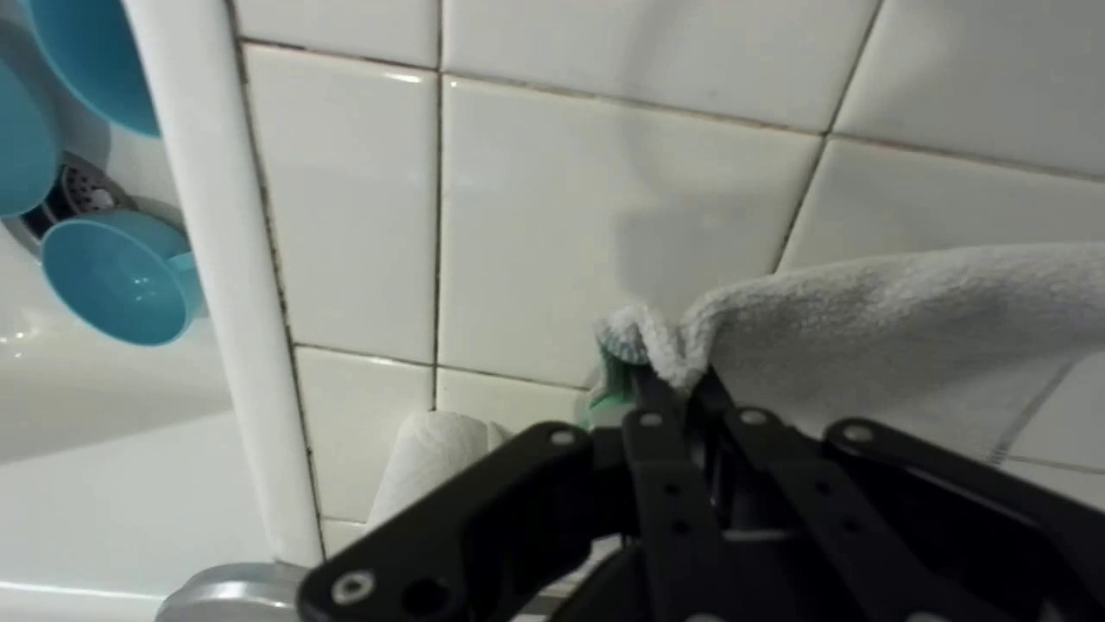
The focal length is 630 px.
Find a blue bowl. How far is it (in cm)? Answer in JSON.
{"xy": [28, 123], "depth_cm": 37.5}
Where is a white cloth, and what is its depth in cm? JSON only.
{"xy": [926, 342], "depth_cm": 18.8}
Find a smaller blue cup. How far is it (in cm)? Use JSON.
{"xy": [116, 256], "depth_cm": 45.0}
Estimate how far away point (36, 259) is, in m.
0.48
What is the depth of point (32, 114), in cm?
37.1
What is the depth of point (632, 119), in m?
0.18
